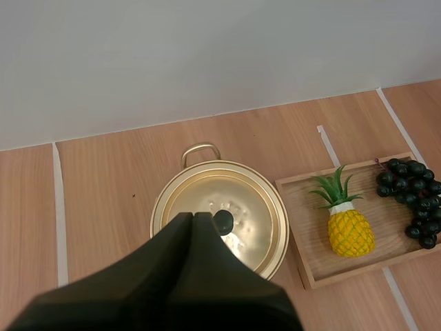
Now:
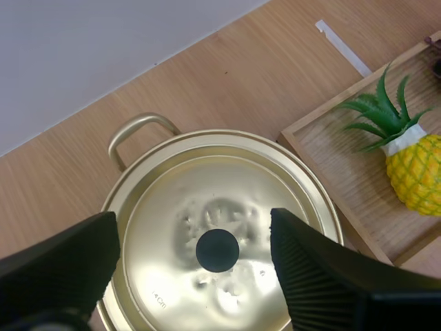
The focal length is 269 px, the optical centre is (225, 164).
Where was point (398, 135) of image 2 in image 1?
[337, 204]
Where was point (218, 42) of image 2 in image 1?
[255, 115]
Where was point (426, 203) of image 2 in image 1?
[341, 246]
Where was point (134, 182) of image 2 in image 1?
[189, 175]
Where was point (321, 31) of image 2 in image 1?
[319, 132]
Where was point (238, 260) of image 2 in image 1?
[230, 233]
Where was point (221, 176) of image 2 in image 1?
[235, 189]
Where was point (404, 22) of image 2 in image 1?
[370, 144]
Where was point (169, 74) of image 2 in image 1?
[219, 123]
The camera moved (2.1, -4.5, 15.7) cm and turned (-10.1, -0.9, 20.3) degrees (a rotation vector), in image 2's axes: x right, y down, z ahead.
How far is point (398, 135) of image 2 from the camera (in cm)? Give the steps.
Same point in image 1: (337, 204)
Lens distortion: small
With the camera's turn undone = (337, 204) rotated by (10.1, 0.9, -20.3) degrees = (341, 115)
Shift in x = 341 - 398 = -57 px
Pixels from centre = 341 - 225 = 116 px
Depth = (focal length × move right - pixels from centre × move ahead) / shift = (269 × 2.1 - 116 × 15.7) / (-57) = (564.9 - 1821.2) / (-57) = -1256.3 / (-57) = 22.0 cm
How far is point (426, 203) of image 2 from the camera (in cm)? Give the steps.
Same point in image 1: (341, 246)
Lens distortion: small
With the camera's turn undone = (341, 246) rotated by (10.1, 0.9, -20.3) degrees = (356, 153)
Shift in x = 356 - 426 = -70 px
Pixels from centre = 356 - 225 = 131 px
Depth = (focal length × move right - pixels from centre × move ahead) / shift = (269 × 2.1 - 131 × 15.7) / (-70) = (564.9 - 2056.7) / (-70) = -1491.8 / (-70) = 21.3 cm
